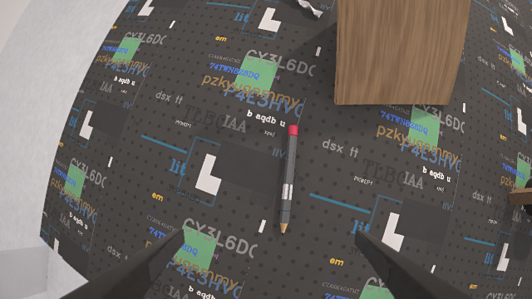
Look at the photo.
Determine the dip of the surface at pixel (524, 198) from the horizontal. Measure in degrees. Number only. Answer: 90
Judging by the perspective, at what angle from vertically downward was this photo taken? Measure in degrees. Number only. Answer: 12
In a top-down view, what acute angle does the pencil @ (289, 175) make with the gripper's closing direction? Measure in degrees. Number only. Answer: 84
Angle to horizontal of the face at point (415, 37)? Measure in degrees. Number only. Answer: 51
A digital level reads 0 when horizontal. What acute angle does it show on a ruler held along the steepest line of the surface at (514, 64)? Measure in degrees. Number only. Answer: 0
